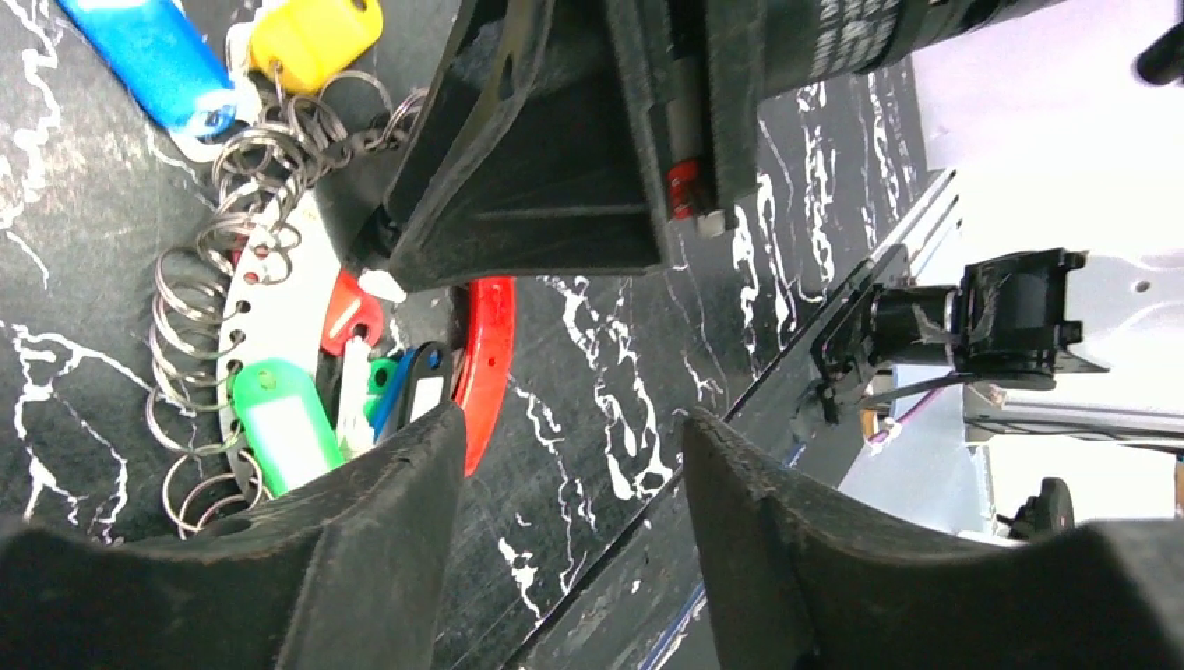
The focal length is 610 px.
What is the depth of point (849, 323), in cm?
45.3
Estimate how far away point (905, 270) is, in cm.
54.5
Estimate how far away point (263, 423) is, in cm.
15.7
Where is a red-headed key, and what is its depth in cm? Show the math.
Position in the image: (355, 310)
Edges: (328, 309), (382, 324)
Apparent size = sqrt((382 - 328)**2 + (324 - 309)**2) = 56 px
True size ~ 1.7 cm
Distance from the camera = focal length * true size / apparent size = 610 * 1.7 / 56 = 18.5 cm
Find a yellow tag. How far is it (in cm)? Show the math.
Position in the image: (310, 38)
Edges: (250, 46), (369, 46)
Apparent size = 369 - 250 = 119 px
True size ~ 3.3 cm
Distance from the camera = focal length * true size / apparent size = 610 * 3.3 / 119 = 16.9 cm
